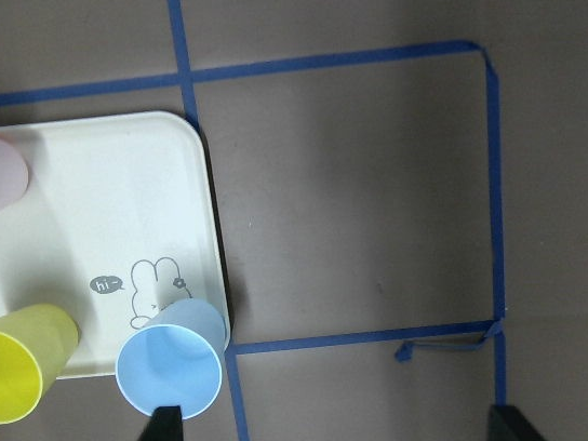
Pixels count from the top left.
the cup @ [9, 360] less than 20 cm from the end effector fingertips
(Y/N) N.
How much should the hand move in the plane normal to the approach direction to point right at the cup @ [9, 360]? 25.2 cm to the left and 7.2 cm down.
